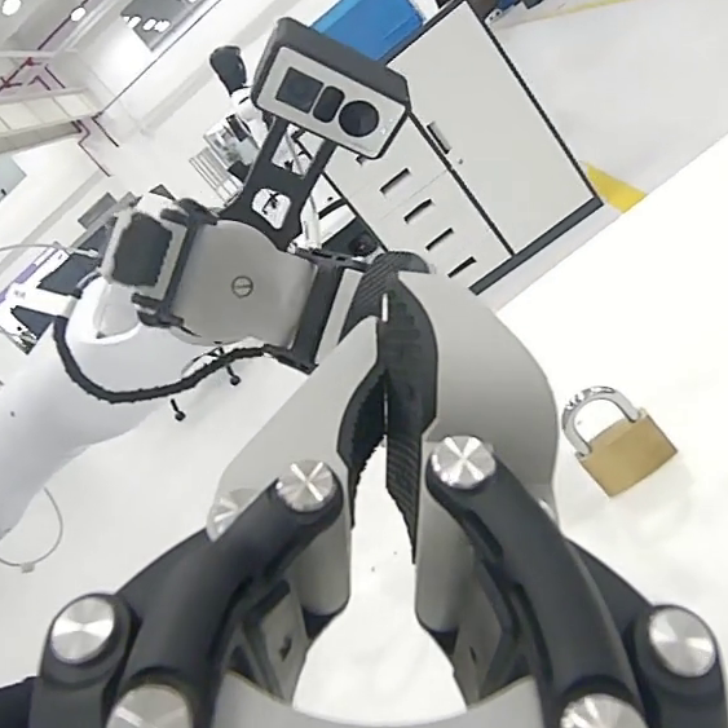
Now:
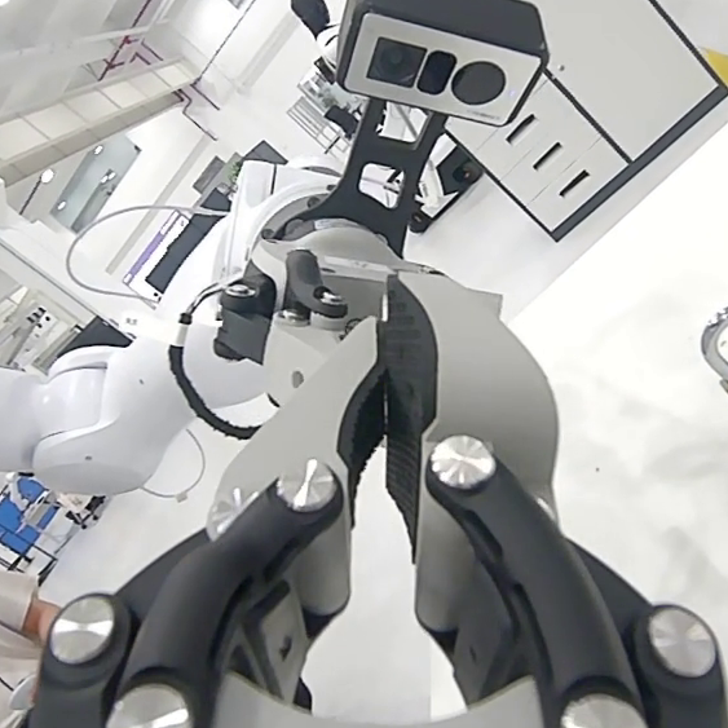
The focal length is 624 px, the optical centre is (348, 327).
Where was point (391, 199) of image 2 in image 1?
moved
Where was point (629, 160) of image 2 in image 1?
[512, 253]
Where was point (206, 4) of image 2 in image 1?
[119, 42]
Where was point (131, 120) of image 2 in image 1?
[20, 143]
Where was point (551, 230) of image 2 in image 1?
hidden
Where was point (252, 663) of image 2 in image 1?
on the gripper
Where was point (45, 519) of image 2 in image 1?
out of view
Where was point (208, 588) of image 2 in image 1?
on the gripper
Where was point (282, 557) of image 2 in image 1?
on the gripper
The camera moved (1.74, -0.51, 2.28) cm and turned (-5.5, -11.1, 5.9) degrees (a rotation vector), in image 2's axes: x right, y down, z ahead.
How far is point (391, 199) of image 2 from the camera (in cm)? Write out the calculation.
Same point in image 1: it moved, so can't triangulate
Depth by eye ≈ 27.5 cm
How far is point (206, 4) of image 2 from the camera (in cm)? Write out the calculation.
Same point in image 1: (119, 42)
Lens distortion: too large to triangulate
Depth by eye ≈ 582.3 cm
